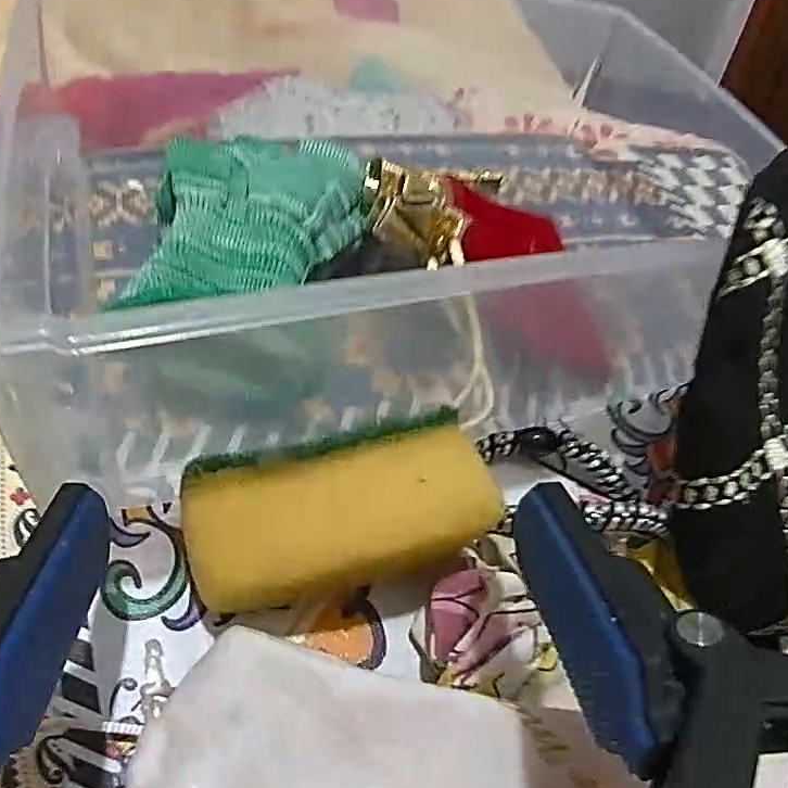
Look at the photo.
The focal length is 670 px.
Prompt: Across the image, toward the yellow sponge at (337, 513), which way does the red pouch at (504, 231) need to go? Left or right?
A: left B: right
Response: A

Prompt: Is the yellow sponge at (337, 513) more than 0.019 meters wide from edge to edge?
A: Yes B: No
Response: A

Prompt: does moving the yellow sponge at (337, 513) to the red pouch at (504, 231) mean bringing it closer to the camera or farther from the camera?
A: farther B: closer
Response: A

